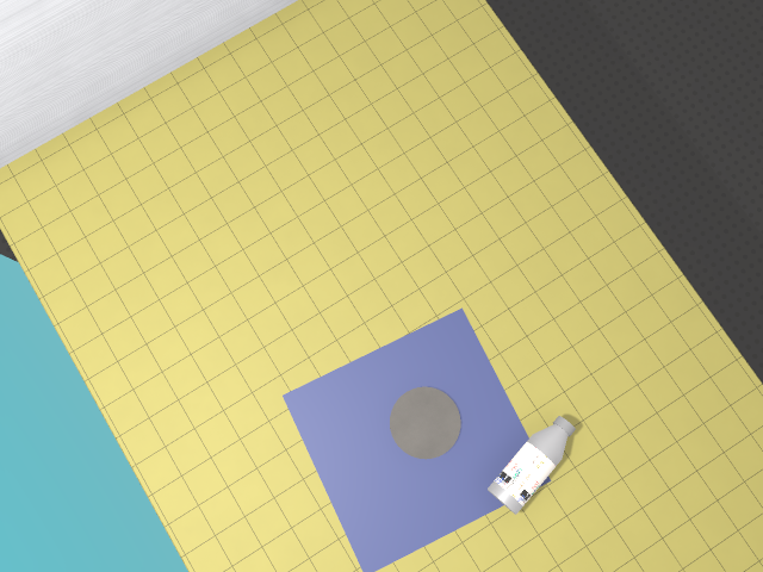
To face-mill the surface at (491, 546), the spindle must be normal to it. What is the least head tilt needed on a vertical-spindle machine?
0°
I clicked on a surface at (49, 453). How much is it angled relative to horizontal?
90°
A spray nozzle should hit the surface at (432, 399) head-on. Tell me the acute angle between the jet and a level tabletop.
90°
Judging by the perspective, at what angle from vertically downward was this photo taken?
11°
